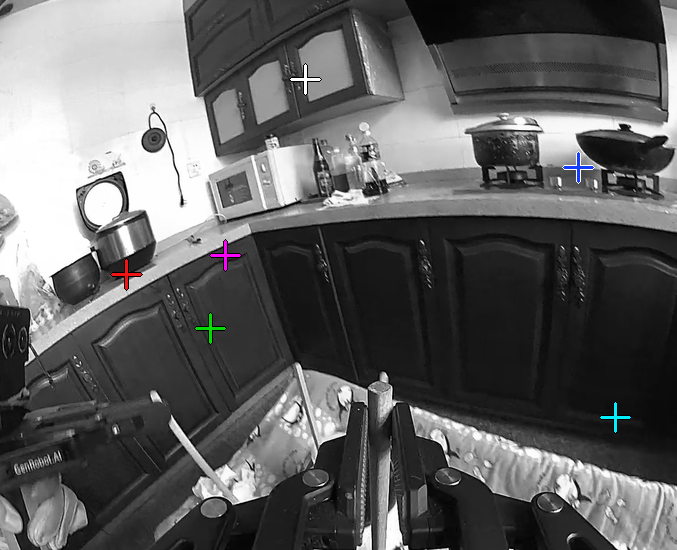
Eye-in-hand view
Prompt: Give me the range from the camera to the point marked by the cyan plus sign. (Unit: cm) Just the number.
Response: 68

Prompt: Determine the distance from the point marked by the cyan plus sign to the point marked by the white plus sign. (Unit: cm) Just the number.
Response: 174

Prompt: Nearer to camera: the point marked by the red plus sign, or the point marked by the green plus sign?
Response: point marked by the red plus sign

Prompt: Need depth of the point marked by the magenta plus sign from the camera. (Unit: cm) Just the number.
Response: 131

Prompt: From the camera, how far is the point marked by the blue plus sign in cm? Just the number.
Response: 98

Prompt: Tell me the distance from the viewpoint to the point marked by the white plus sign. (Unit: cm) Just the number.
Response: 126

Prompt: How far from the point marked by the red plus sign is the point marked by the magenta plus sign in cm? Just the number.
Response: 42

